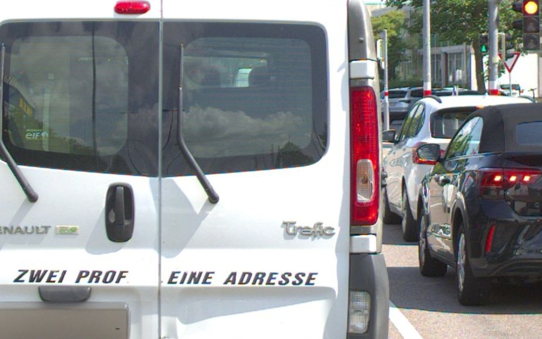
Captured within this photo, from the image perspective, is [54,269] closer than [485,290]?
Yes

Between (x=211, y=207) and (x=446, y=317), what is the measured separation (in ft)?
21.5

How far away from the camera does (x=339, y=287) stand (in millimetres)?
8051

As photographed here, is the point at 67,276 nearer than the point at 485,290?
Yes

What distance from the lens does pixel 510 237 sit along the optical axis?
47.8 ft

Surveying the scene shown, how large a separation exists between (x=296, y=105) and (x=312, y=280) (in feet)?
7.87

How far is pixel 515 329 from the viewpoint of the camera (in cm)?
1367

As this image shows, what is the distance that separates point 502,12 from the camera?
245 feet

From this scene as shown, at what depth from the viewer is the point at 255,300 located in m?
8.02

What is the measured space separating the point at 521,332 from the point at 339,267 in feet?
18.7

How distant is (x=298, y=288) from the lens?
8.02 m

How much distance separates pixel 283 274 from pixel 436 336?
5.28 meters

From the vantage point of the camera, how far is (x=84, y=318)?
26.5 ft

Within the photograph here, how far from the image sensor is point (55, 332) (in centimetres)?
807

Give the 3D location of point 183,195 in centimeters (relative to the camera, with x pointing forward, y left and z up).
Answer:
(801, 35, -10)

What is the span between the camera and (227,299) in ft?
26.3

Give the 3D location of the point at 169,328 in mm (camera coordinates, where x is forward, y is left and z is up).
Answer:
(8014, 402, -622)

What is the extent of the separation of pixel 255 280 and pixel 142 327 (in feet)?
1.66

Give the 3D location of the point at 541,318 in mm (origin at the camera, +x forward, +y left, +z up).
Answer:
(14286, -1899, -1038)

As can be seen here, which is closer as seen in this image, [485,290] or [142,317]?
[142,317]

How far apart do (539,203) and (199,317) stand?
22.2ft
